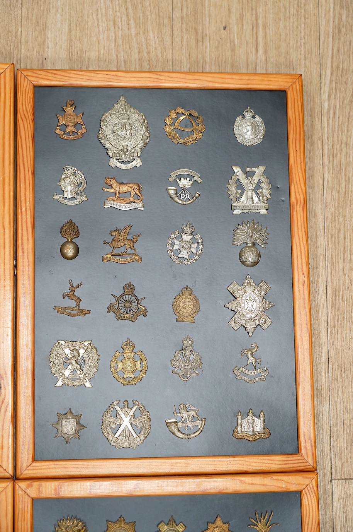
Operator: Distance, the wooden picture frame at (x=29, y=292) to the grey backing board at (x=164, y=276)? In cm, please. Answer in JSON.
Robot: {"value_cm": 13.5}
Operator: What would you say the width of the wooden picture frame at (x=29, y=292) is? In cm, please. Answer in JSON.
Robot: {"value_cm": 28.7}
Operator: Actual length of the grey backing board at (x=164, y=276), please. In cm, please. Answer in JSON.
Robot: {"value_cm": 36.6}
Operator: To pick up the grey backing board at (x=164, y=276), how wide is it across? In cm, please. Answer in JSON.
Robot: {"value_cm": 25.4}
